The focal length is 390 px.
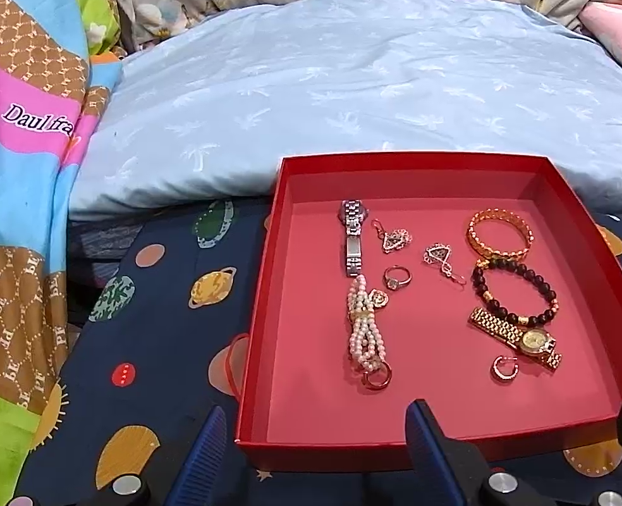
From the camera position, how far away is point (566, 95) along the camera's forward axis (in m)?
0.455

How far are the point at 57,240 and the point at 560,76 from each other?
0.769m

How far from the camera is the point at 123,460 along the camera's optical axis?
0.639 feet

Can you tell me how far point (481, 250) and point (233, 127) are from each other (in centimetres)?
27.9

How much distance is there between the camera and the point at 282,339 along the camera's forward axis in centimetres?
24.8

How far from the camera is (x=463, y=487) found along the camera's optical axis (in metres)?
0.068

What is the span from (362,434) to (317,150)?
0.814 feet

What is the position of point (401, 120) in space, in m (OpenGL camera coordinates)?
(0.093, 0.139, -0.381)

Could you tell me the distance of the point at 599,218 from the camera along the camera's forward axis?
309 millimetres

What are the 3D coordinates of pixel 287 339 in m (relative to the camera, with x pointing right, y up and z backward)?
(-0.015, -0.056, -0.247)

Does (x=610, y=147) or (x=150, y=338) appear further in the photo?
(x=610, y=147)

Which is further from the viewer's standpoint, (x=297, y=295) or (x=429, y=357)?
(x=297, y=295)

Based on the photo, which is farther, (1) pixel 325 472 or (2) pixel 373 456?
(1) pixel 325 472

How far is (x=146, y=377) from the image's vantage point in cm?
23.9

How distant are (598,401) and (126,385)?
0.318 meters

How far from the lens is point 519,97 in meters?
0.434

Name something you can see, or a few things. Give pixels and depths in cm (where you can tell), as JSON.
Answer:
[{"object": "ring", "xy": [396, 276]}, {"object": "silver watch", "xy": [353, 236], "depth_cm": 29.9}, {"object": "gold bangle", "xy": [499, 233]}]

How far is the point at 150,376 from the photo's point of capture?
24.0cm
